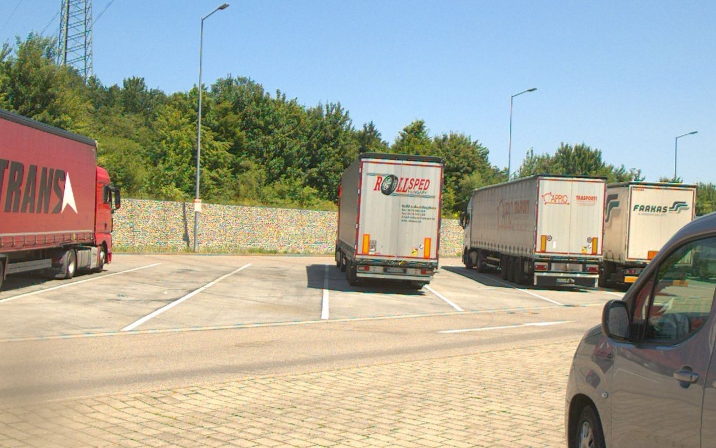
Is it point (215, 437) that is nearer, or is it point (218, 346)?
point (215, 437)

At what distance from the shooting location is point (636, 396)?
15.2ft

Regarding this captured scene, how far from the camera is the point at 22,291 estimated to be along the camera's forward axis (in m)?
21.3

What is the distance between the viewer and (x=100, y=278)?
2690 cm

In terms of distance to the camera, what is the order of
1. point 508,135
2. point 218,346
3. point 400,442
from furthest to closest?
point 508,135 → point 218,346 → point 400,442

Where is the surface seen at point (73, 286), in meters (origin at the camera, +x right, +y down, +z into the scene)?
(-7.61, 1.60, 23.53)

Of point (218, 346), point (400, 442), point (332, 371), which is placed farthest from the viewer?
point (218, 346)

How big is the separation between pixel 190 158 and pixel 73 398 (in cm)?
4439

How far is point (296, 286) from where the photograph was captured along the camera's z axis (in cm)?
2757

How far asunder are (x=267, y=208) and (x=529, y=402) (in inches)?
1834

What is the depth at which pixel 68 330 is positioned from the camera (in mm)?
15087

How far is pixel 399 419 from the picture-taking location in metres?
7.23

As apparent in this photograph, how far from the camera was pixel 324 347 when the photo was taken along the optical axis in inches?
522

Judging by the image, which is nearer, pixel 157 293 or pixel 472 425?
pixel 472 425

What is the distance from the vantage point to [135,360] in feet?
37.0

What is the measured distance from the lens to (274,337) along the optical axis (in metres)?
14.7

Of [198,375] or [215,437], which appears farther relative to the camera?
[198,375]

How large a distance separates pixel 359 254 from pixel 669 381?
2245 cm

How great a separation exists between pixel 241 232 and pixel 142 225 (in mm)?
6594

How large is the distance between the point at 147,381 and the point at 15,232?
1315 centimetres

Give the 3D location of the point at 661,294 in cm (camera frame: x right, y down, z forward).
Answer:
(162, 36, 476)

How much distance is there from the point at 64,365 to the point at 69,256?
1549 centimetres

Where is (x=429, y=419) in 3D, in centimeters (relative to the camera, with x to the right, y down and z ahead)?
(59, 154, 731)
